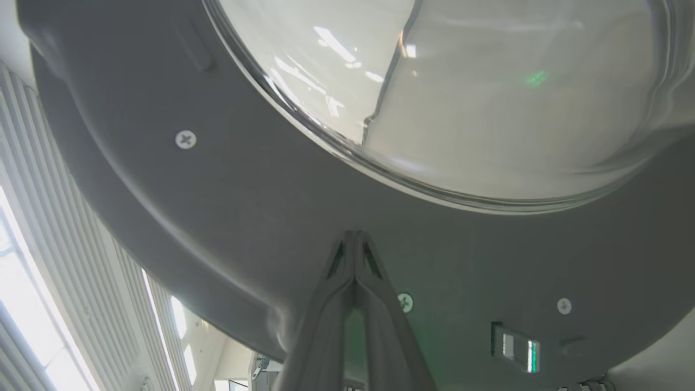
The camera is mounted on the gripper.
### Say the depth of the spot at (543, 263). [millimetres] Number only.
119

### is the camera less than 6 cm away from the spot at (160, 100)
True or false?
false

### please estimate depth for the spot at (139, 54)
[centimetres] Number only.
9.9

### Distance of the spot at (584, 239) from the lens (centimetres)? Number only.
12.4

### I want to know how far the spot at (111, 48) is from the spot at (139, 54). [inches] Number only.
0.5

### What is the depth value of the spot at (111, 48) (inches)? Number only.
3.9

